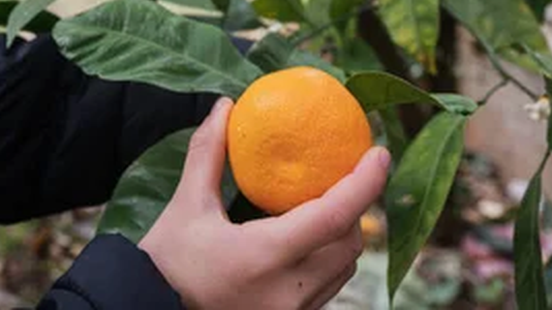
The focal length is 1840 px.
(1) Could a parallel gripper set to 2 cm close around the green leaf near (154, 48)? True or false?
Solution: false
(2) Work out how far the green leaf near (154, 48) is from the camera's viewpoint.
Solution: 92.0 cm
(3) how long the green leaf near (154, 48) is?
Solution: 10.5 cm
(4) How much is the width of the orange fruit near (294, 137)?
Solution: 6.6 cm
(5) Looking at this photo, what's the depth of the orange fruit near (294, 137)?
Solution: 83.2 cm
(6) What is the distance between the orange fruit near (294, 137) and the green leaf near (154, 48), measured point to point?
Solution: 11.7 cm
